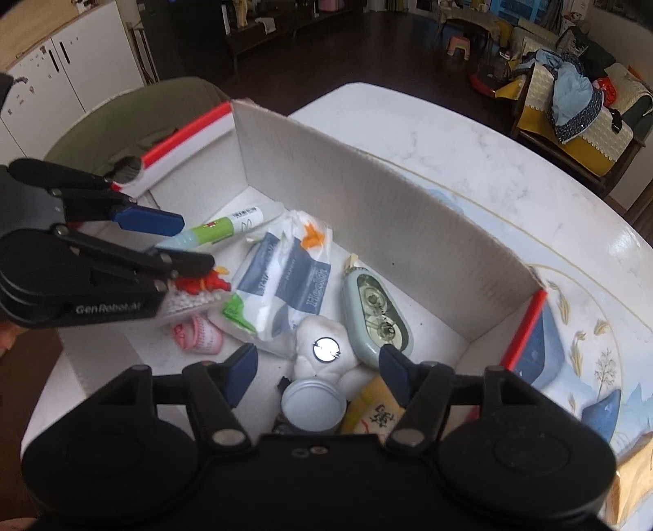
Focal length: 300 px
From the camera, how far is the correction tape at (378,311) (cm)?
22.3 centimeters
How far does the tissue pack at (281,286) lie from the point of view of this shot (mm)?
221 millimeters
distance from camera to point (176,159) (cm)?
21.4 centimeters
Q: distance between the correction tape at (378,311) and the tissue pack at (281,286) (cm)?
7.4 centimeters
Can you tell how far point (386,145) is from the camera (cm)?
35.0 centimeters
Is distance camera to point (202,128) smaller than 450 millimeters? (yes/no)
yes
